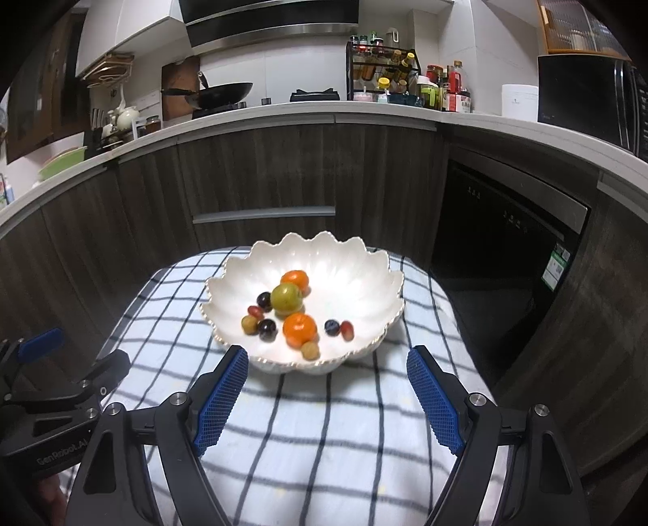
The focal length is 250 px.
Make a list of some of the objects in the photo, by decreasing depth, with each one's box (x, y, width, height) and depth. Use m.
black wok: [161, 72, 92, 37]; 0.778 m
black built-in oven: [431, 147, 157, 239]; 0.476 m
white scalloped bowl: [199, 231, 205, 143]; 0.404 m
dark purple grape: [256, 291, 16, 21]; 0.372 m
green round fruit: [271, 282, 32, 34]; 0.346 m
dark purple grape: [324, 319, 16, 18]; 0.333 m
dark purple grape: [257, 319, 20, 23]; 0.324 m

